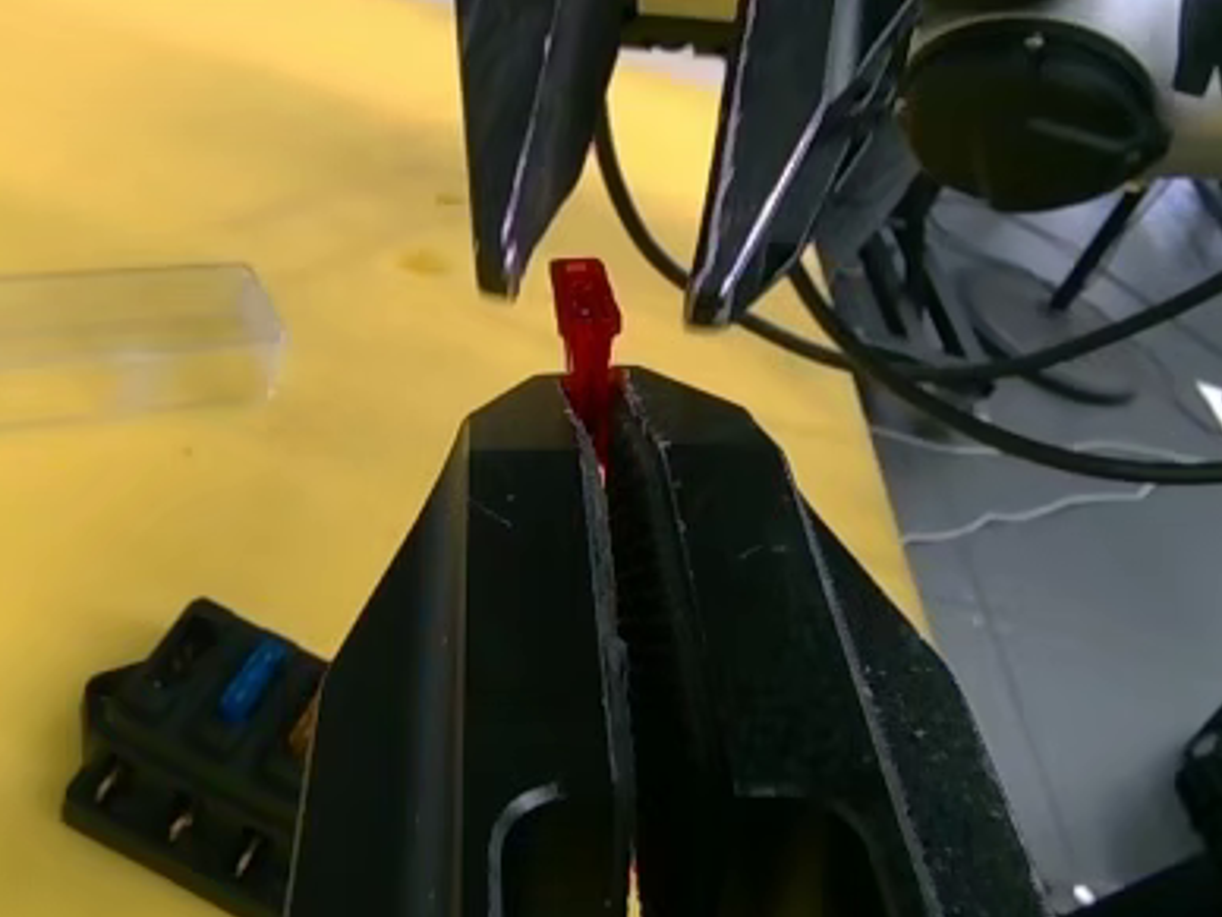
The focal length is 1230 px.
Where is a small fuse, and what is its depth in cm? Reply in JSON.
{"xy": [587, 322], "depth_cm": 9.5}
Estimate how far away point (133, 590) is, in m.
0.28
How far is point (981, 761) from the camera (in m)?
0.06
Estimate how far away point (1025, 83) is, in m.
0.28
